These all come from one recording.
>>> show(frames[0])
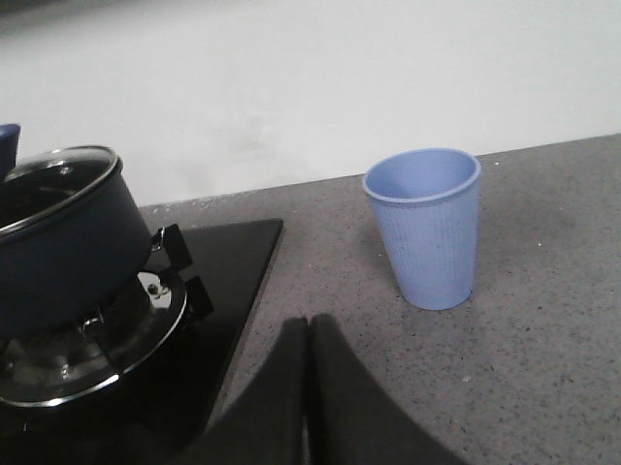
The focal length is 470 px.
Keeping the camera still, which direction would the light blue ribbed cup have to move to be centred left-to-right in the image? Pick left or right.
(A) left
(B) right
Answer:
A
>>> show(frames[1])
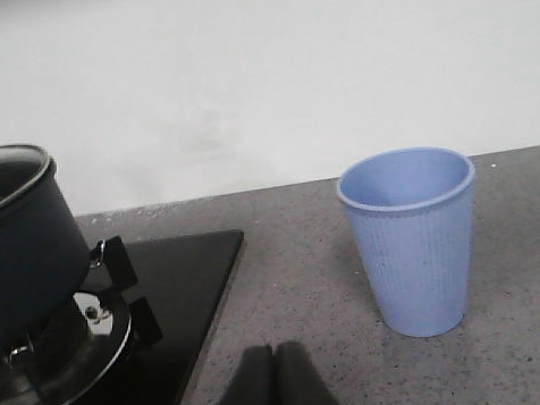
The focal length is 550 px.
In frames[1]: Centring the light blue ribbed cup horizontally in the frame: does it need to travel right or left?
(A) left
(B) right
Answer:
A
